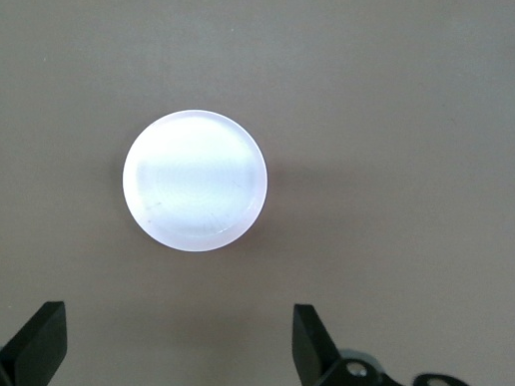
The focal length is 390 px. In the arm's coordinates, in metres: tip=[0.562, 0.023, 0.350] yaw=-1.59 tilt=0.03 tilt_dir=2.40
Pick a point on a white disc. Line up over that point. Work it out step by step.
White disc: at (194, 176)
Spot straight below the gripper: (204, 181)
Offset right in the image: about -0.013 m
Offset up in the image: about 0.007 m
Image right, in the arm's axes = (cos(yaw), sin(yaw)) = (cos(-1.59), sin(-1.59)) = (-0.019, -1.000)
Image up, in the arm's axes = (-sin(yaw), cos(yaw)) = (1.000, -0.019)
Move = offset right * image right + offset up * image up = -0.013 * (-0.019, -1.000) + 0.007 * (1.000, -0.019) = (0.007, 0.013) m
Target = tip + move = (0.562, 0.023) + (0.007, 0.013) = (0.569, 0.036) m
Length of the move = sqrt(0.007^2 + 0.013^2) = 0.015 m
Lined up before moving (within 0.02 m)? 0.015 < 0.02, so yes
